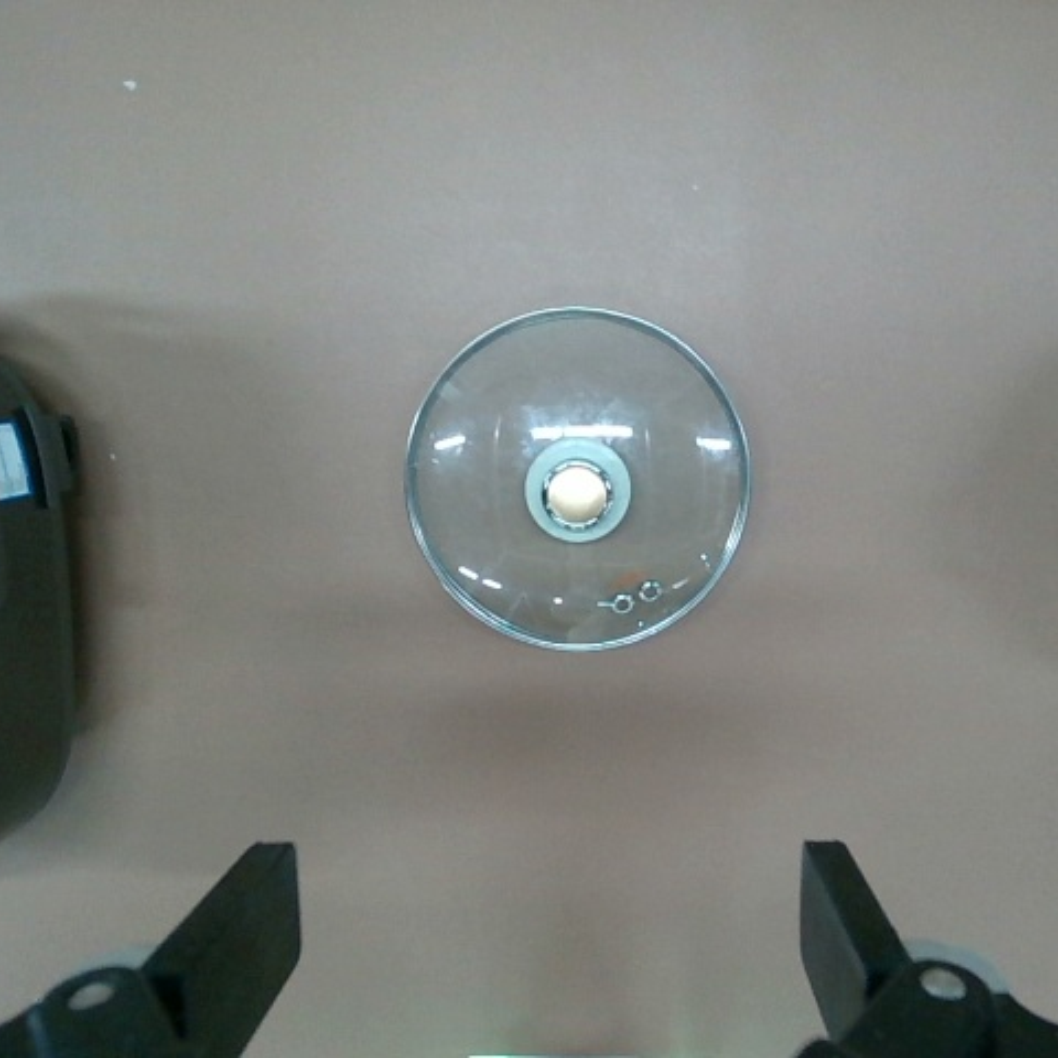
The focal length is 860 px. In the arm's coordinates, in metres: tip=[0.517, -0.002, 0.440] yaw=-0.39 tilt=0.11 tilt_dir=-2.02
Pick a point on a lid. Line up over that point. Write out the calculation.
Lid: pixel (578, 481)
Going straight down, the gripper lands at: (595, 507)
Offset right in the picture: about -0.011 m
Offset up in the picture: about 0.018 m
Picture right, in the arm's axes = (cos(yaw), sin(yaw)) = (cos(-0.39), sin(-0.39)) = (0.925, -0.380)
Picture up, in the arm's axes = (-sin(yaw), cos(yaw)) = (0.380, 0.925)
Move = offset right * picture right + offset up * picture up = -0.011 * (0.925, -0.380) + 0.018 * (0.380, 0.925) = (-0.003, 0.021) m
Target = tip + move = (0.517, -0.002) + (-0.003, 0.021) = (0.514, 0.019) m
Length of the move = sqrt((-0.003)^2 + 0.021^2) = 0.021 m
Lined up before moving (within 0.02 m)? 0.021 >= 0.02, so no
